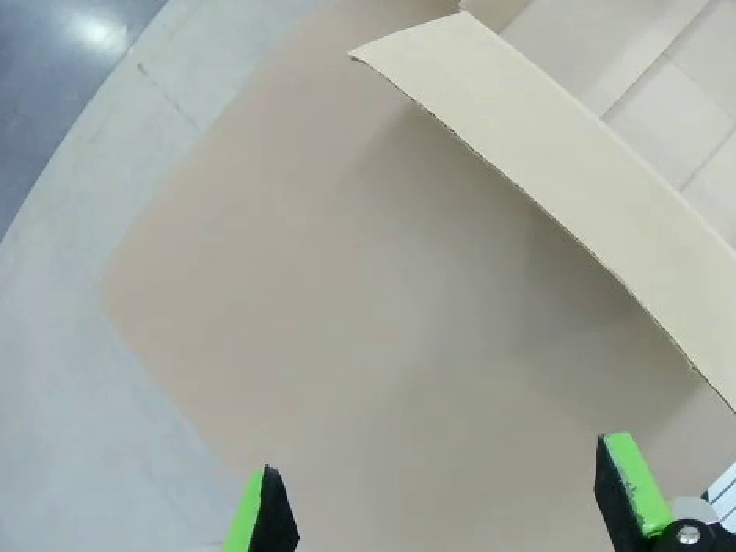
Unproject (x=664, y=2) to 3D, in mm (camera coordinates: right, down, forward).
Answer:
(274, -261, 440)

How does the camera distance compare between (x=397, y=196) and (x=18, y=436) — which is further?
(x=18, y=436)

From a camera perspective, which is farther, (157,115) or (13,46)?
(13,46)

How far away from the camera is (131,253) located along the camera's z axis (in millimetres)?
590

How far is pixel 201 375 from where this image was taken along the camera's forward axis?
1.852ft

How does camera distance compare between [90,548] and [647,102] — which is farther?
[90,548]

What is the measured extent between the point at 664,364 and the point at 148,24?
1.779 metres

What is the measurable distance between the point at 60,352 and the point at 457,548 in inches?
64.62

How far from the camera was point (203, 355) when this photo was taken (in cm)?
56.4

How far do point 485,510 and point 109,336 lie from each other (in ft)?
4.813

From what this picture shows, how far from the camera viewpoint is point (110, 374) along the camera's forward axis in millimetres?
1632

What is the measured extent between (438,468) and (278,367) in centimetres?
17.9

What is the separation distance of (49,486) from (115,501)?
334 mm

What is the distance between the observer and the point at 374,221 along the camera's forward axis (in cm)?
51.5

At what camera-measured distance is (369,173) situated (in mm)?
516

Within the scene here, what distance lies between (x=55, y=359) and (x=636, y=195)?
6.126 feet

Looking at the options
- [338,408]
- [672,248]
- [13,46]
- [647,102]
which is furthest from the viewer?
[13,46]

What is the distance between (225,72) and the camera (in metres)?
1.541

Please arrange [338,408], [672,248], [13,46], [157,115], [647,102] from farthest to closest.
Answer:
1. [13,46]
2. [157,115]
3. [338,408]
4. [647,102]
5. [672,248]

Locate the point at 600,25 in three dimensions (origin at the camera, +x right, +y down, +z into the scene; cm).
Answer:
(20.9, -23.2, 45.7)

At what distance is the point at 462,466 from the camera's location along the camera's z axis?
49.1 cm

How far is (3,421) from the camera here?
1.796m

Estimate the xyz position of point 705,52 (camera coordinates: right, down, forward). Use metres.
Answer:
(0.307, -0.210, 0.431)
